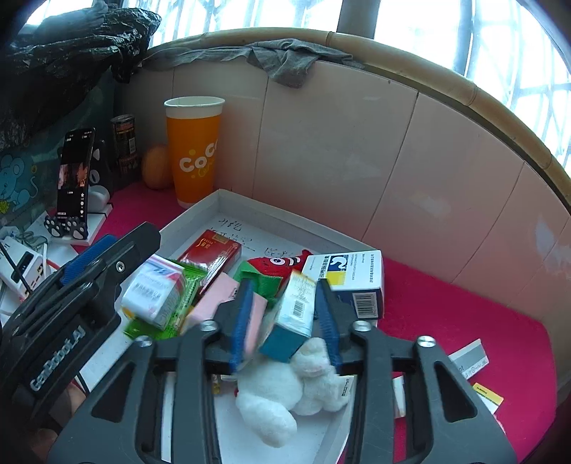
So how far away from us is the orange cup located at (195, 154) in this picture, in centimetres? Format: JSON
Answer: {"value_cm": 26.8}
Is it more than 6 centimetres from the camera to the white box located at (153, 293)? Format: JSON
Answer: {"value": true}
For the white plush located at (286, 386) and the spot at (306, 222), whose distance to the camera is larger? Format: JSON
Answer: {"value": "spot at (306, 222)"}
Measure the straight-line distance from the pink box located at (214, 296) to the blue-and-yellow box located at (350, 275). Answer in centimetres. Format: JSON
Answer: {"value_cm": 11.9}
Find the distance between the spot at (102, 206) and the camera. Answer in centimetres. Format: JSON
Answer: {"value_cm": 26.8}
